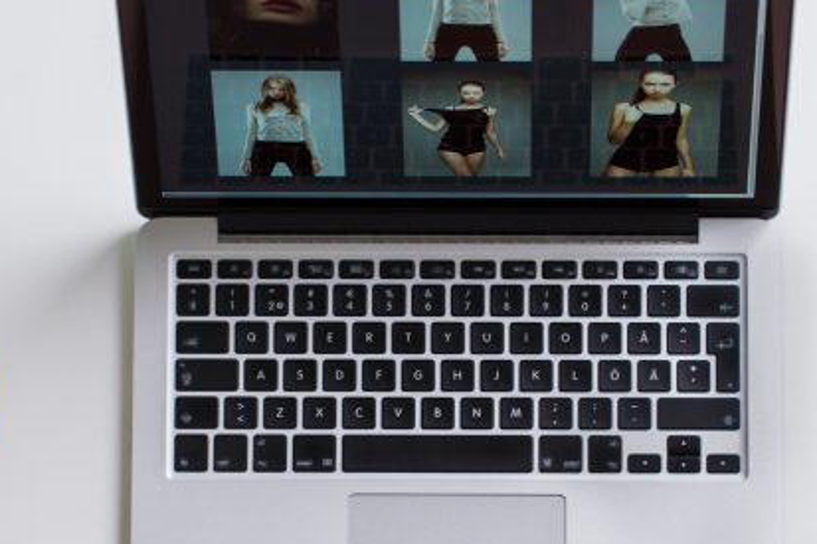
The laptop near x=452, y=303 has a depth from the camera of 41 inches.
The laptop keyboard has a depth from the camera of 41 inches.
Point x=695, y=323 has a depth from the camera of 41 inches.
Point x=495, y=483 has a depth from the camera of 41 inches.
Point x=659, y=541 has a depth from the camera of 41 inches.
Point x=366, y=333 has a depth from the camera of 41 inches.
